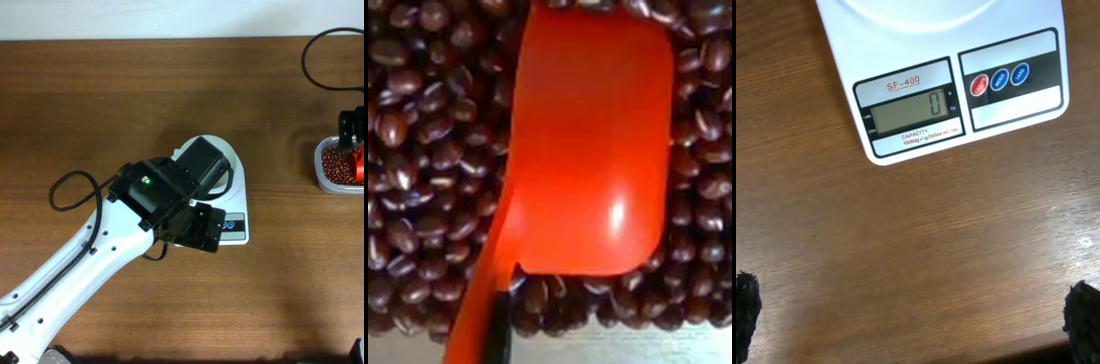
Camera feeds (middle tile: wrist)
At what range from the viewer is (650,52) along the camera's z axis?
149mm

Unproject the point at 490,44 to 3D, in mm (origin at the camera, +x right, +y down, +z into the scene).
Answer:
(-12, -27, 156)

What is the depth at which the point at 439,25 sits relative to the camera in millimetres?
150

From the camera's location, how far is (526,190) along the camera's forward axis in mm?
147

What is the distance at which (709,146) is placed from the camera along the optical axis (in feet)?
0.552

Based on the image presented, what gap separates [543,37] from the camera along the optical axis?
0.147 meters

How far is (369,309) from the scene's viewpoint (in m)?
0.181

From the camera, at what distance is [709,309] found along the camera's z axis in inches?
7.19

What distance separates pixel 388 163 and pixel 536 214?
34 mm

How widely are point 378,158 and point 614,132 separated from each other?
0.165 feet

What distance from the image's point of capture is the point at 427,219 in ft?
0.549

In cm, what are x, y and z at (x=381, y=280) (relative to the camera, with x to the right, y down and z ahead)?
(-3.8, 2.2, 17.7)

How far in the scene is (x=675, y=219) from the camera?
176 mm

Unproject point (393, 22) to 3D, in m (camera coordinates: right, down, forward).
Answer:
(-0.030, -0.030, 0.148)
